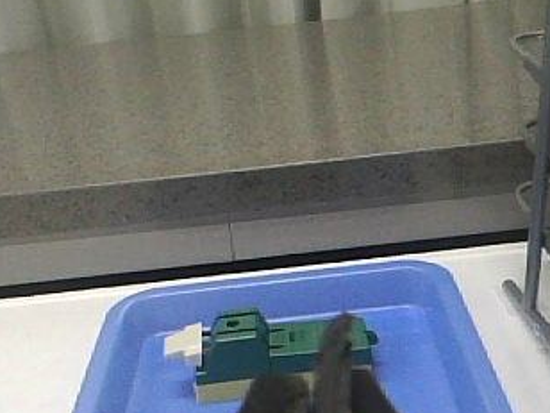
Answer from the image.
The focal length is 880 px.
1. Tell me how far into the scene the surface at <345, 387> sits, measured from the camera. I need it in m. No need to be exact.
about 0.10 m
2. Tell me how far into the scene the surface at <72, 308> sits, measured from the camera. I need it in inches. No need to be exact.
about 29 in
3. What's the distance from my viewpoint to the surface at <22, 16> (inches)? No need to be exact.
about 48 in
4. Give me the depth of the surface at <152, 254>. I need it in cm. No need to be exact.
about 75 cm
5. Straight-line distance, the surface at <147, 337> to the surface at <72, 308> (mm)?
about 101 mm
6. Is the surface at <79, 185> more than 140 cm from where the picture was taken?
no
